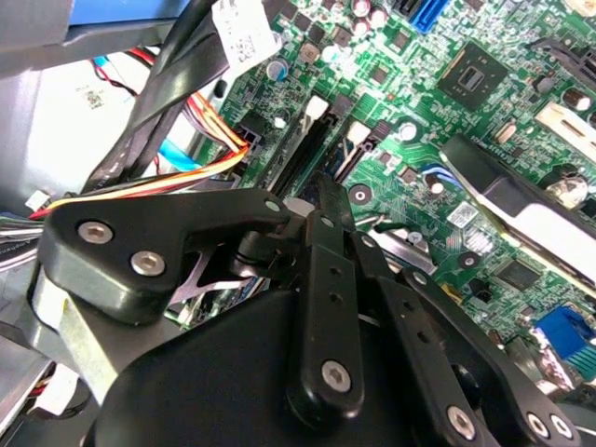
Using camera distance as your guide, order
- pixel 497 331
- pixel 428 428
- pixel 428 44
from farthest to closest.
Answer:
1. pixel 497 331
2. pixel 428 44
3. pixel 428 428

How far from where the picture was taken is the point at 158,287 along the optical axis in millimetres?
71

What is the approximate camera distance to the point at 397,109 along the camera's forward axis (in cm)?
16.6

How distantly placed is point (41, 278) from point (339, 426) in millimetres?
66

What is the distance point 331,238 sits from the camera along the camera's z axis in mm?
118

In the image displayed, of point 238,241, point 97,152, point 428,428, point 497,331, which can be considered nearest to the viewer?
point 428,428

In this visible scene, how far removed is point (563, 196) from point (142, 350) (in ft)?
0.631

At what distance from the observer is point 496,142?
170 mm

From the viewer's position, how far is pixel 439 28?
5.84 inches

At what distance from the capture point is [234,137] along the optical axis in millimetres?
142

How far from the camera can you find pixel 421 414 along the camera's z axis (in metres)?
0.068

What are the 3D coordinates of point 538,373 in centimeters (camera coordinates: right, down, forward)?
(14.2, 9.0, 21.5)

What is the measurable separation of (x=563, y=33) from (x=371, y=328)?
5.69 inches

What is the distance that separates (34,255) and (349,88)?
0.153 meters

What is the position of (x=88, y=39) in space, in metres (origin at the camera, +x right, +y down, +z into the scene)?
(-0.042, -0.037, 0.074)

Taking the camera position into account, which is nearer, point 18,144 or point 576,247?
point 576,247

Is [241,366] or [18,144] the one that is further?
[18,144]

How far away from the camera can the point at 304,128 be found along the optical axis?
0.492 ft

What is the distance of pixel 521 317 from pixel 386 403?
0.194m

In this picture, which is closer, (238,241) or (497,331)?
(238,241)

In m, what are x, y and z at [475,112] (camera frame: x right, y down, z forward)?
(0.080, -0.049, 0.165)

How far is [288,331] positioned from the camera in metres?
0.079

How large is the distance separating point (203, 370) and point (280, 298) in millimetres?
29
